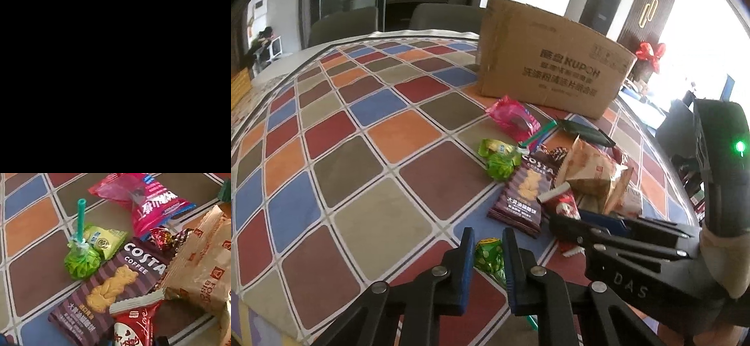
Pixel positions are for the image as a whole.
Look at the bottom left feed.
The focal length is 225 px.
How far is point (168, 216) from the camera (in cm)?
16.5
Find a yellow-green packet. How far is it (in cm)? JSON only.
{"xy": [105, 240], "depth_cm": 16.4}
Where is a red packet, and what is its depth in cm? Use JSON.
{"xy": [132, 345], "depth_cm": 11.1}
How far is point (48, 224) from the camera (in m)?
0.21
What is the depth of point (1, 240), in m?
0.23
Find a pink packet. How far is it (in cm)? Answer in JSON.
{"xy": [148, 197], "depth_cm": 15.9}
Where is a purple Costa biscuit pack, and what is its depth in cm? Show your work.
Pixel: (108, 287)
Endpoints: (67, 336), (153, 245)
Size in pixels = sqrt((153 - 67)^2 + (336 - 245)^2) = 125 px
Real size ≈ 8.5 cm
Depth = focal length * real size / size in pixels = 225 * 8.5 / 125 = 15.3 cm
